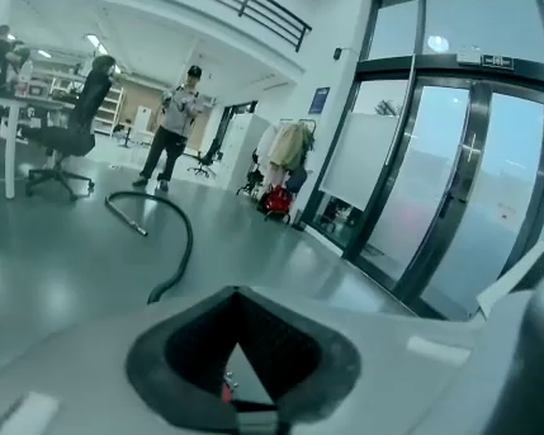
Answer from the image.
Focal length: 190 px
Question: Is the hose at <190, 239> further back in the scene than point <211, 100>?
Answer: Nope

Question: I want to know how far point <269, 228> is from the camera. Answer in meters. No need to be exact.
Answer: Depth: 2.37m.

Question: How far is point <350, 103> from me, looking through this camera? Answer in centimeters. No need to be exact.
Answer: It's 247cm away.

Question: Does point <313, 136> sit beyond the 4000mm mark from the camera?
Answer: Nope

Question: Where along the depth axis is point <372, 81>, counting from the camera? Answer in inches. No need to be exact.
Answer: About 87in from the camera.

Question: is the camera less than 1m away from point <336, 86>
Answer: Nope

